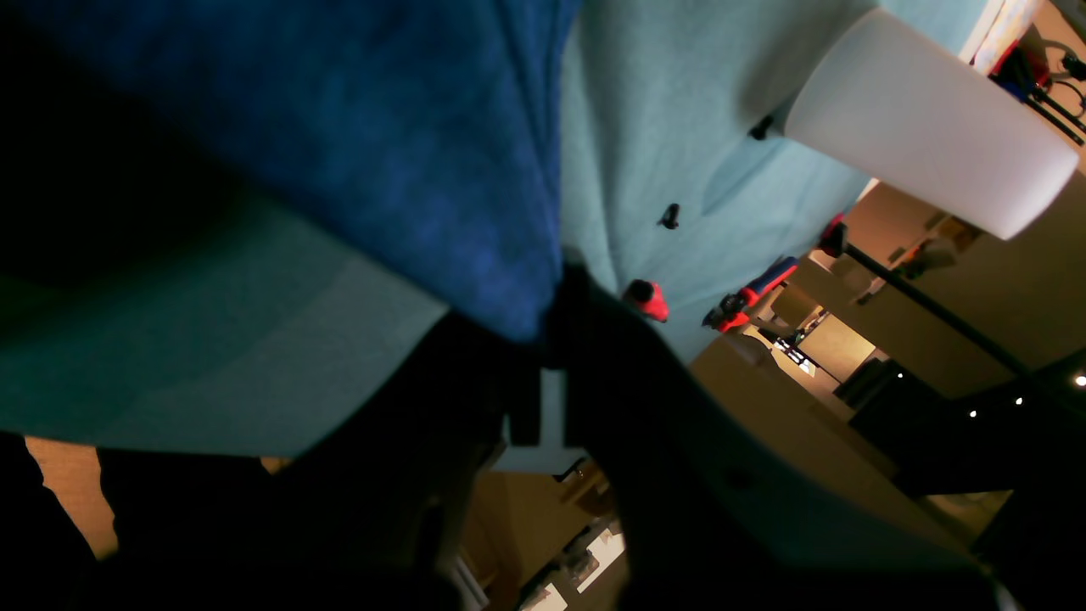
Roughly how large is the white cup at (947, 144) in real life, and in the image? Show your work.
Real span ~ 13.8 cm
Endpoints: (819, 63), (1046, 208)
Span in pixels = sqrt((1046 - 819)**2 + (208 - 63)**2) = 269 px
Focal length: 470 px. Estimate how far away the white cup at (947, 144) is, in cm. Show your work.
Distance from the camera = focal length * real span / span in pixels = 470 * 13.8 / 269 = 24.1 cm
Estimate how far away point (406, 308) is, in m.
0.166
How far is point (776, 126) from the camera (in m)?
0.293
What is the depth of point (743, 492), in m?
0.054
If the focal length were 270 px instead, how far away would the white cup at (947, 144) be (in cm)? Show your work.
Distance from the camera = focal length * real span / span in pixels = 270 * 13.8 / 269 = 13.9 cm
